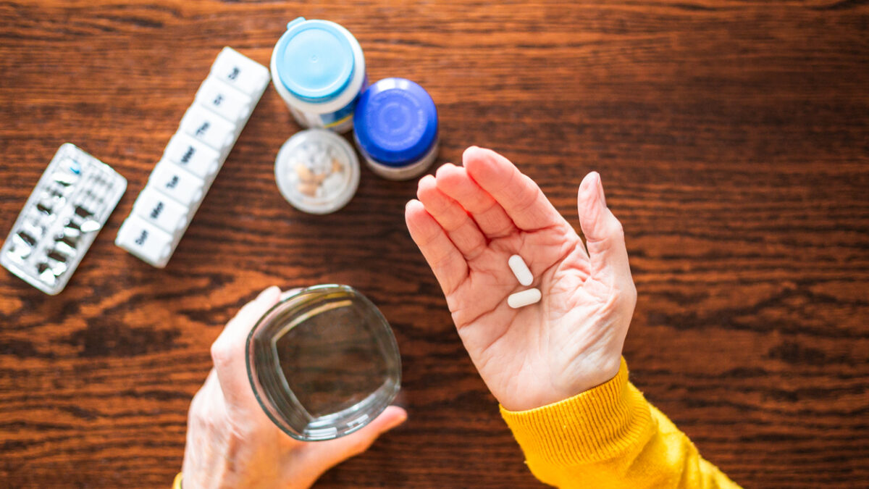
Question: Let me know the depth of the spot at (736, 208). Reply in plain English.
Answer: The depth of the spot at (736, 208) is 56.2 centimetres.

Question: Which of the spot at (29, 293) and the knitted cuff at pixel (584, 424) is at the front, depth-wise? Reply in plain English.
Answer: Between the knitted cuff at pixel (584, 424) and the spot at (29, 293), the nearer to the camera turns out to be the knitted cuff at pixel (584, 424).

Question: What distance is there between the pill bottle with light blue cap at pixel (318, 73) and the knitted cuff at pixel (584, 424)? Reply in plain English.
Answer: The distance from the pill bottle with light blue cap at pixel (318, 73) to the knitted cuff at pixel (584, 424) is 28.5 centimetres.

Question: The pill bottle with light blue cap at pixel (318, 73) is how far from the camera? Reply in plain English.
Answer: The pill bottle with light blue cap at pixel (318, 73) lies at roughly 49.3 centimetres from the camera.

